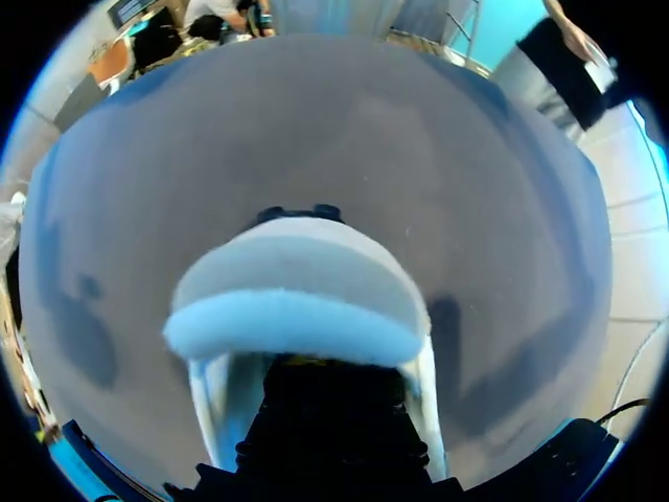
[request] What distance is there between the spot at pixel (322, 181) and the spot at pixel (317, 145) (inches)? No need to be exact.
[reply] 1 inch
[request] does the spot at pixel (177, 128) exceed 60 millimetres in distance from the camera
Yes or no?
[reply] yes
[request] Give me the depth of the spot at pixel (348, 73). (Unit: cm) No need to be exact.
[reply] 16 centimetres
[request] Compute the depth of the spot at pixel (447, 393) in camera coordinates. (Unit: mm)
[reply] 142 millimetres
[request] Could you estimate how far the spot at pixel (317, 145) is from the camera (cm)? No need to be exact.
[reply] 15 centimetres
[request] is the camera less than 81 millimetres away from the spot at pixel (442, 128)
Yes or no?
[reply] no
